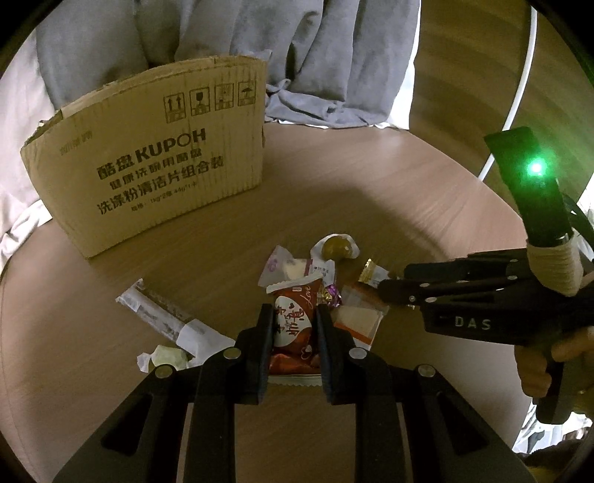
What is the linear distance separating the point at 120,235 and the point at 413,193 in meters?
0.377

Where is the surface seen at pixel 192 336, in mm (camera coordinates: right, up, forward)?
(-69, -58, 138)

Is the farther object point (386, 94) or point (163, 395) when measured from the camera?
point (386, 94)

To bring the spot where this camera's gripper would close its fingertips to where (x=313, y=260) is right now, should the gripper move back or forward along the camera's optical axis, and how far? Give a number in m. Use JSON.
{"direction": "forward", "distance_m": 0.060}

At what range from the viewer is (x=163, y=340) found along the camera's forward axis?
0.144 meters

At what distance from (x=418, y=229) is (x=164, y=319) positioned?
0.914 feet

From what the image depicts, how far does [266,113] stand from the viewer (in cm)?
39.0

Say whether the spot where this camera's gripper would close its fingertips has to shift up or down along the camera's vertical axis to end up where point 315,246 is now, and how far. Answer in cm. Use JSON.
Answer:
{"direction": "up", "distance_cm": 3.9}

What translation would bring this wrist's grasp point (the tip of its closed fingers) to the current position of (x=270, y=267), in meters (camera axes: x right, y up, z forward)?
(-0.019, 0.022, 0.054)

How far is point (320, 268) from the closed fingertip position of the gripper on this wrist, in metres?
0.064

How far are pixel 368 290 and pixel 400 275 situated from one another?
4.5 centimetres

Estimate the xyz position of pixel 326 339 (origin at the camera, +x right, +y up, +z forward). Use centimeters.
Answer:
(1.4, -3.7, 9.0)

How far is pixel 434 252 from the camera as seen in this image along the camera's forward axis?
228 mm

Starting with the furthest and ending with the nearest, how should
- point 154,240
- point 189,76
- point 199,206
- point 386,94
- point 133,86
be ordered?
point 386,94 > point 199,206 > point 154,240 > point 189,76 > point 133,86

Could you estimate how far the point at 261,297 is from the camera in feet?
0.583

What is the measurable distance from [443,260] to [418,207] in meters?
0.090

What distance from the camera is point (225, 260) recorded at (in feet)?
0.642

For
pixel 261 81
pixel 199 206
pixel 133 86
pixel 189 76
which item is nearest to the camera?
pixel 133 86

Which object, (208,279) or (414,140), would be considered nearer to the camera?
(208,279)

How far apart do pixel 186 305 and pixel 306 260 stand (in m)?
0.105

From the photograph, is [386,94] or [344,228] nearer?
[344,228]

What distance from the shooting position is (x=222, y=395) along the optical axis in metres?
0.056

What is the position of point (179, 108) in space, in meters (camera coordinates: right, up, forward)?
(-0.090, 0.112, 0.138)

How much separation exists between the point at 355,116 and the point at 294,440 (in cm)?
54.9

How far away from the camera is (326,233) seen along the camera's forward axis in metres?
0.227

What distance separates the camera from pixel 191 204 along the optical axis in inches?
8.73

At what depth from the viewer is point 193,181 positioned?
0.201 m
